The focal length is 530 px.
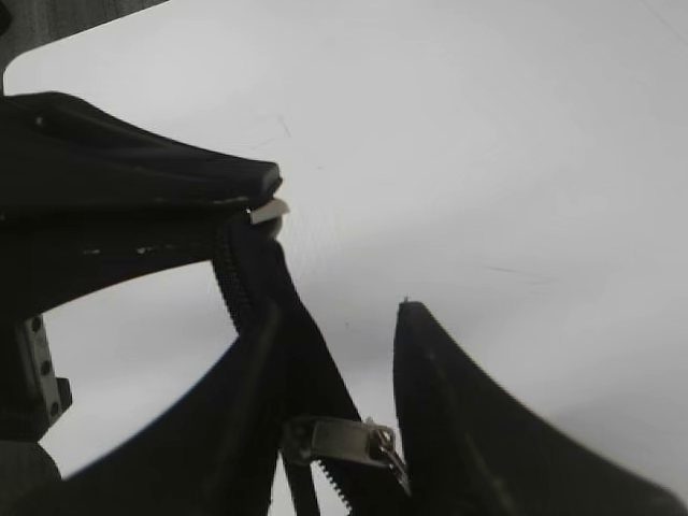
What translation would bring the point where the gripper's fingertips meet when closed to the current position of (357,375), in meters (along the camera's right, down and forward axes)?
(0.008, 0.066, 0.230)

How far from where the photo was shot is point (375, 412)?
0.337m

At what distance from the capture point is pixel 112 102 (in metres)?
0.520

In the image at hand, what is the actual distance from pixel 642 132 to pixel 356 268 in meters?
0.242

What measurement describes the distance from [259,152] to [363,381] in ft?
0.722

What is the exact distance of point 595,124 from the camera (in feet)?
1.369

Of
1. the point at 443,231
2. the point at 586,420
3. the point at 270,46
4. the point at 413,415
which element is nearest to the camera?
the point at 413,415

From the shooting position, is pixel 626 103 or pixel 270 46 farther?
pixel 270 46

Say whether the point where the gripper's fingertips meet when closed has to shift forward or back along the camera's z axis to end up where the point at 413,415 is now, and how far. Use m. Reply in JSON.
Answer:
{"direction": "back", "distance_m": 0.022}

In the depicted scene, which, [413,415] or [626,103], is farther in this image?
[626,103]

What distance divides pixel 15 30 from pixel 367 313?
156.9 cm

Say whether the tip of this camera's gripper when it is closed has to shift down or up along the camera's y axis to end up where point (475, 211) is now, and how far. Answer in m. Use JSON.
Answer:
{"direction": "up", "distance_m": 0.046}

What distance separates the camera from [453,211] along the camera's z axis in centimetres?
40.0

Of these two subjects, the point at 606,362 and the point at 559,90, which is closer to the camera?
the point at 606,362

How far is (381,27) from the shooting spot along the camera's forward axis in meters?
0.511

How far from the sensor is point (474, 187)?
1.334 ft

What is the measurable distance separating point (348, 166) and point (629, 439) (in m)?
0.272

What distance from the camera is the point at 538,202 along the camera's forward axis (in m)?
0.392

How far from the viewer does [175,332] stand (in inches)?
15.23

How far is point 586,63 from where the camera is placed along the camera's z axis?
44.8cm

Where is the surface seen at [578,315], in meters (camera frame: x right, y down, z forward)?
(0.152, 0.050, 0.347)

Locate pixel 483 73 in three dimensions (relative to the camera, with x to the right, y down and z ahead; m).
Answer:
(0.119, -0.144, 0.462)

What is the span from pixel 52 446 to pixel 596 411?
35.3 cm

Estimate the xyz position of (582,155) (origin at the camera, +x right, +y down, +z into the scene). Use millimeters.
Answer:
(180, -64, 405)

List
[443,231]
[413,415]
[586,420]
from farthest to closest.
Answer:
[443,231] > [586,420] > [413,415]

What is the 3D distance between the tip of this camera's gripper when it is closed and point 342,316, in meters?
0.253

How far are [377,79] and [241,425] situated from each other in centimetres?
44.2
